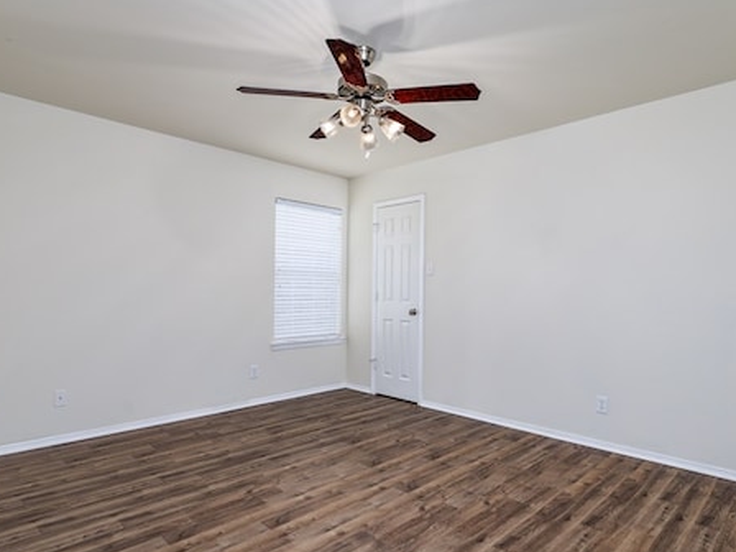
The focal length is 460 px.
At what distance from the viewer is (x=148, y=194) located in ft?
13.5

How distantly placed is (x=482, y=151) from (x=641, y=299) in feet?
6.27

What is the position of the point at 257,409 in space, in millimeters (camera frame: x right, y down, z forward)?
(-1064, 1315, 4550)

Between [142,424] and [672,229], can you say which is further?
[142,424]

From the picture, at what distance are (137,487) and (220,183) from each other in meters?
2.75

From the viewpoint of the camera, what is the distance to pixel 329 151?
14.8 ft

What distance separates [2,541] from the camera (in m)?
2.27

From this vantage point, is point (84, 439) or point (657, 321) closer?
point (657, 321)

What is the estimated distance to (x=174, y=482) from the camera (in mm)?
2900

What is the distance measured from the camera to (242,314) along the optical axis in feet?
15.4

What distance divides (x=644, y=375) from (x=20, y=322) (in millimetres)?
4505

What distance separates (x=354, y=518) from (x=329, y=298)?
128 inches

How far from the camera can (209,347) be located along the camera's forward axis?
445cm

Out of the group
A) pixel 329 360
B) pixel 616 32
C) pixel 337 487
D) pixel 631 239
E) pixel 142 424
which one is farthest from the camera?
pixel 329 360

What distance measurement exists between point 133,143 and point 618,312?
410 centimetres

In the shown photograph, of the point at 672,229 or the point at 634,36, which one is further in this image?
the point at 672,229

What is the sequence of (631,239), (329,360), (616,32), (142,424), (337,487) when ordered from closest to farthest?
(616,32) → (337,487) → (631,239) → (142,424) → (329,360)

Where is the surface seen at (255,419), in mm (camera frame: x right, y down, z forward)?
(-1002, 1308, 4217)

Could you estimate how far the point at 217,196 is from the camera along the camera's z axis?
4530mm

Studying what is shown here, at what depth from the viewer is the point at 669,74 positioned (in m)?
2.78

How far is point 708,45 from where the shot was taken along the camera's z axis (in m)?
2.44

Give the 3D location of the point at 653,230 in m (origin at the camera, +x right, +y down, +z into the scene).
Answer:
(2.04, -0.32, 3.18)

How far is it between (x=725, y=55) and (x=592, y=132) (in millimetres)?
1036
